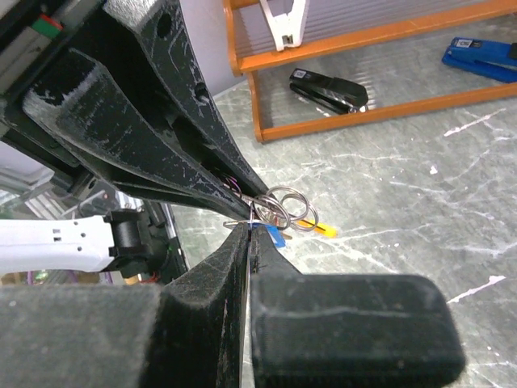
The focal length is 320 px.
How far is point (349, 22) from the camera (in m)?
0.448
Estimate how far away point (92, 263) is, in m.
0.397
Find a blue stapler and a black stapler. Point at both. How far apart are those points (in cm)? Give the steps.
Blue stapler: pixel (487, 58), depth ≈ 50.7 cm
Black stapler: pixel (342, 96), depth ≈ 53.0 cm
Gap across the image ≈ 23.7 cm
Depth gap = 53.0 − 50.7 = 2.3 cm
Distance = √(gap across the image² + depth gap²) = √(23.7² + 2.3²) = 23.8 cm
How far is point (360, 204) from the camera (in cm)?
51.8
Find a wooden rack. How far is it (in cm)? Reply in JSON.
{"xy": [248, 65], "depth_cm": 45.2}
